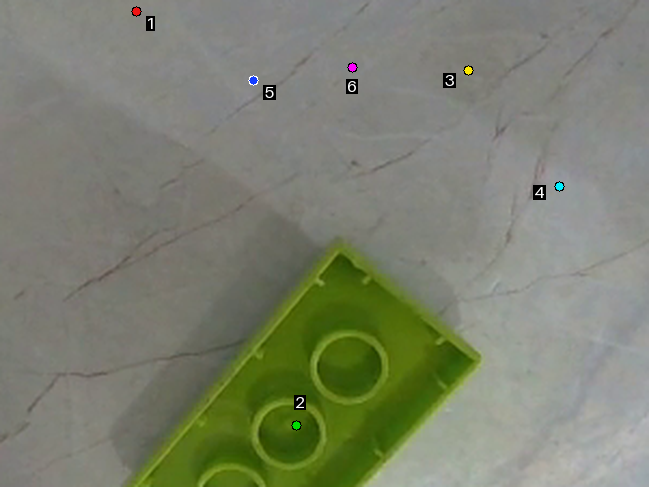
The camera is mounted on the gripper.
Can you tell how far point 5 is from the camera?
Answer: Approximately 0.15 m.
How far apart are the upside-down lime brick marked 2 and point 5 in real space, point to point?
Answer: Close to 0.06 m.
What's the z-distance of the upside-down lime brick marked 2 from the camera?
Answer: That's 0.15 m.
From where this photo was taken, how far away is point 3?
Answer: Maybe 0.15 m.
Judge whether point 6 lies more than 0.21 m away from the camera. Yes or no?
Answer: no
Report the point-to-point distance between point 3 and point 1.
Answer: I get 0.06 m.
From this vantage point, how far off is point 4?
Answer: Estimated at 0.16 m.
